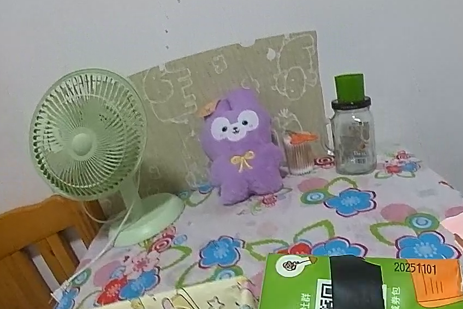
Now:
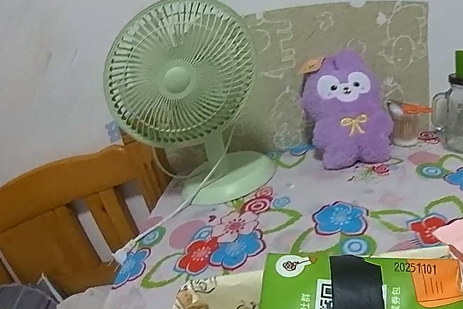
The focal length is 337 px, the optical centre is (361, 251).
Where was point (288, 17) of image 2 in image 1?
[187, 65]
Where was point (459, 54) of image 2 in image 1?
[338, 79]
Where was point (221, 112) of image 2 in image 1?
[122, 167]
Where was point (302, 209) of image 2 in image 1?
[194, 245]
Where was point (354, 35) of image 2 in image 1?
[247, 73]
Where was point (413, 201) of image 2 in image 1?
[287, 229]
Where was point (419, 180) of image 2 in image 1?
[300, 207]
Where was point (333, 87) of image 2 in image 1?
[224, 128]
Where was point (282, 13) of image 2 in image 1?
[181, 63]
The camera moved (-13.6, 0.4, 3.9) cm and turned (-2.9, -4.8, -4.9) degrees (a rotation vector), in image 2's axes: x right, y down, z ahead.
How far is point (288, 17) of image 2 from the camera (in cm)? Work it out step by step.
Match in image 1: (187, 65)
Lens distortion: too large to triangulate
Depth by eye: about 49.6 cm
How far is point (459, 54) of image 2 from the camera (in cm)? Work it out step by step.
Match in image 1: (338, 79)
Lens distortion: too large to triangulate
Depth by eye: about 48.1 cm
